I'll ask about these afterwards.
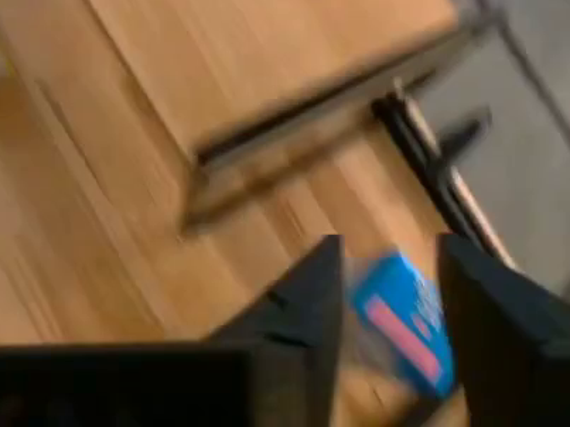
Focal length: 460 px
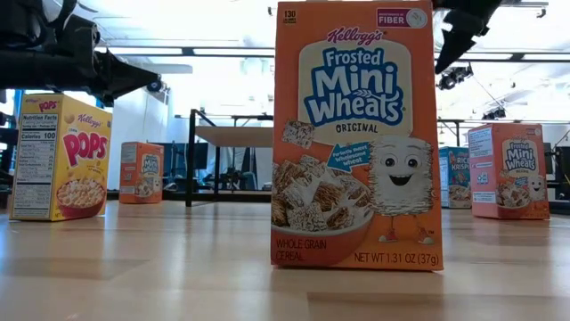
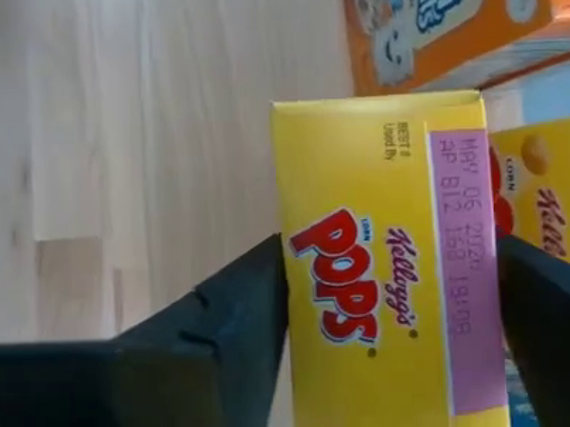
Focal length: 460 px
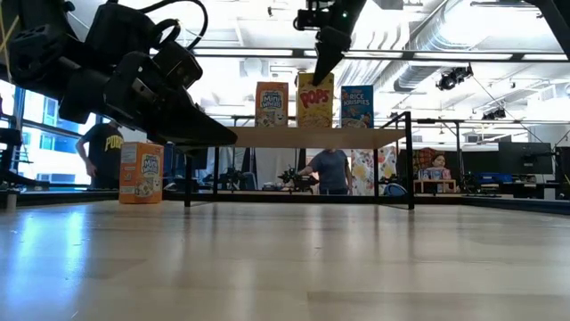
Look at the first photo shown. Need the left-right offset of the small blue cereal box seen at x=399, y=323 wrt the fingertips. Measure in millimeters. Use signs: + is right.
15
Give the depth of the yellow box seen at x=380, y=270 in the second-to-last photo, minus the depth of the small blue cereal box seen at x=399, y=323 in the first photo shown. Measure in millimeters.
-167
